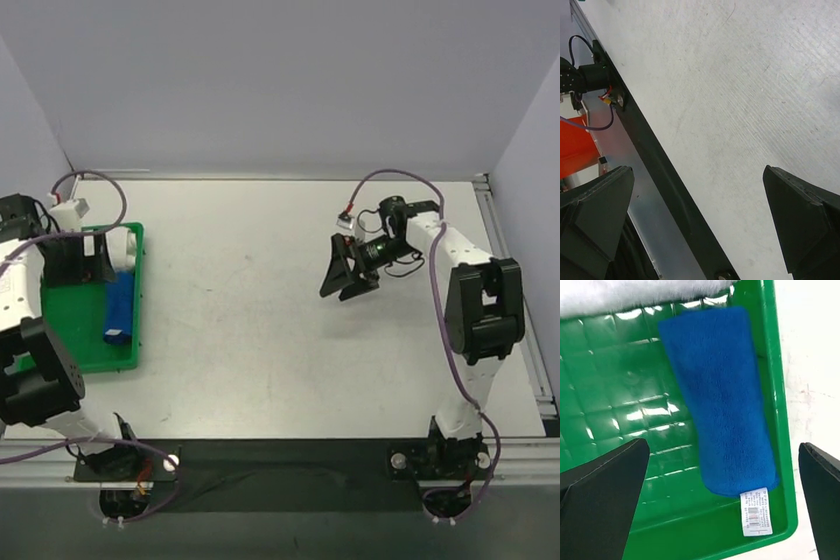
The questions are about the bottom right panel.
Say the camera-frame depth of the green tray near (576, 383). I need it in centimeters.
26.3 cm

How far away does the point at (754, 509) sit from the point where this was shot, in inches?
9.1 in

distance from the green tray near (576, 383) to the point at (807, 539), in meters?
0.338 m

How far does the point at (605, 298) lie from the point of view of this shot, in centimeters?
19.5 cm

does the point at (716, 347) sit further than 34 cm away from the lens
no

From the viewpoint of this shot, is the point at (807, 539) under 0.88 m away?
yes

